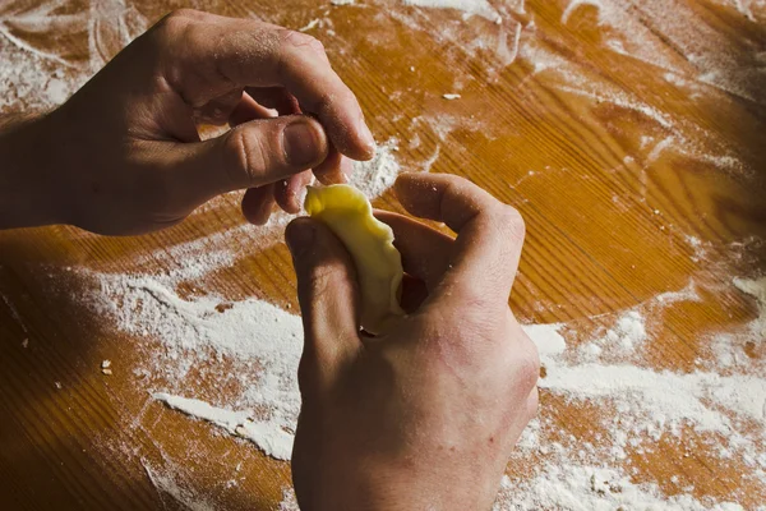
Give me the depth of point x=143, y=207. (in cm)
41.3cm from the camera.
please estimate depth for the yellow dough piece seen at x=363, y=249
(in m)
The yellow dough piece seen at x=363, y=249 sits about 0.372m away.
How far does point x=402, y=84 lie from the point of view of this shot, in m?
Roughly 0.509m from the viewpoint.
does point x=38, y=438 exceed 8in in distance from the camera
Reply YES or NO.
YES
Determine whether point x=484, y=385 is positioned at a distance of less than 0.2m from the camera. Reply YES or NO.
NO
